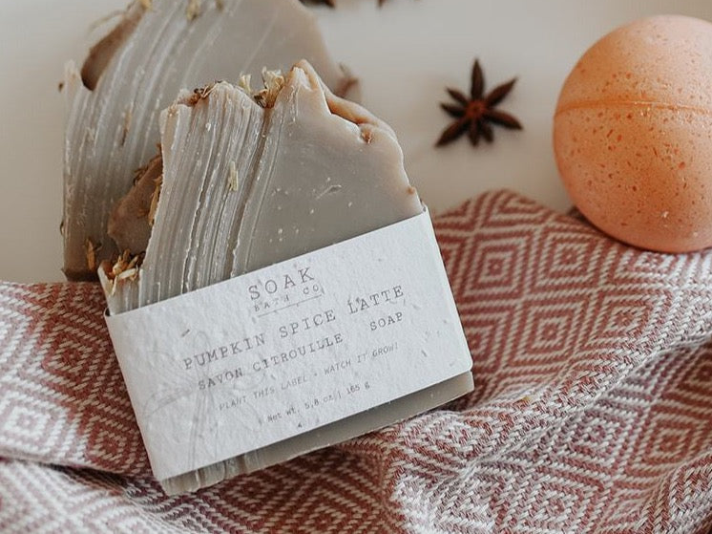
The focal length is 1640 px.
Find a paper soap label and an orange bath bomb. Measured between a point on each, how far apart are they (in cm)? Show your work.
Paper soap label: at (290, 346), depth ≈ 42.4 cm
Orange bath bomb: at (669, 133), depth ≈ 42.8 cm
Gap across the image ≈ 11.3 cm
Depth gap = 42.8 − 42.4 = 0.4 cm
Total distance = √(gap across the image² + depth gap²) = √(11.3² + 0.4²) = 11.3 cm
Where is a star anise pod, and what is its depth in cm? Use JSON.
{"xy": [477, 110], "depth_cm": 48.5}
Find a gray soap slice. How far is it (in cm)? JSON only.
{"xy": [269, 214], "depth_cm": 42.4}
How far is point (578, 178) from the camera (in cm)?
44.4
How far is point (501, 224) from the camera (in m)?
0.47
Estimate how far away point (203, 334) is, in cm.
42.0
